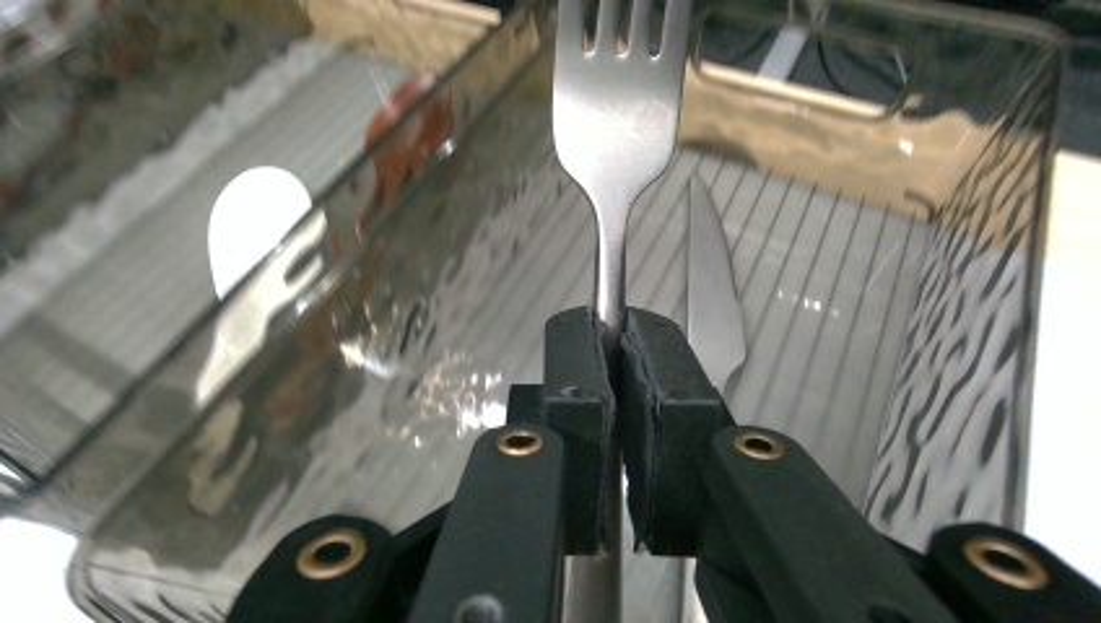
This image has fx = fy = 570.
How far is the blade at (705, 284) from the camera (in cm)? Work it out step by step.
Physical span ≈ 1.7 cm
Opposite edges: (689, 284), (733, 284)
Apparent span = 733 − 689 = 44 px
Distance = focal length × physical span ÷ apparent span = 570 × 1.7 ÷ 44 = 22.0 cm
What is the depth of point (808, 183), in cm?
24.9
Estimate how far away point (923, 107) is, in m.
0.212
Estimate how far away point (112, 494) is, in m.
0.127
